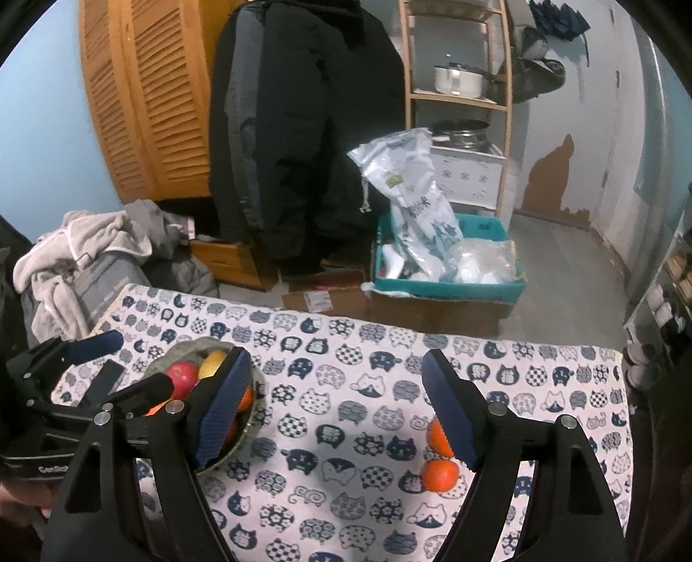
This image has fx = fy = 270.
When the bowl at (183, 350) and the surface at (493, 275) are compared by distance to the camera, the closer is the bowl at (183, 350).
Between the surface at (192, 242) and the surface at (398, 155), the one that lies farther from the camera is the surface at (192, 242).
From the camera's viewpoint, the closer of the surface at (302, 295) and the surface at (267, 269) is the surface at (302, 295).
